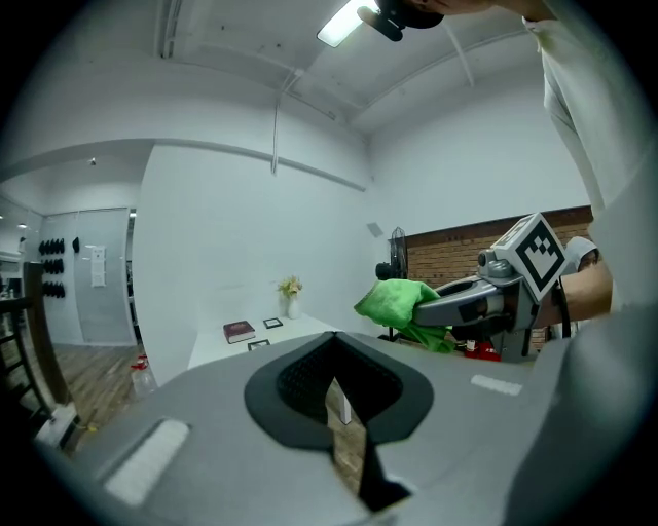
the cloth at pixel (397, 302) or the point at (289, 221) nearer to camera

cloth at pixel (397, 302)

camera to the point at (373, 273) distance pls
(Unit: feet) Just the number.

7

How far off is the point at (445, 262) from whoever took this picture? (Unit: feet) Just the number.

5

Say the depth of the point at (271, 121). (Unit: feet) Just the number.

4

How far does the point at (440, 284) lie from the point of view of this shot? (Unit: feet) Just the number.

5

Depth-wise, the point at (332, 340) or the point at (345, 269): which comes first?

point at (332, 340)

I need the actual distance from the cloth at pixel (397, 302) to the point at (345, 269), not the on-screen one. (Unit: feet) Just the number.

5

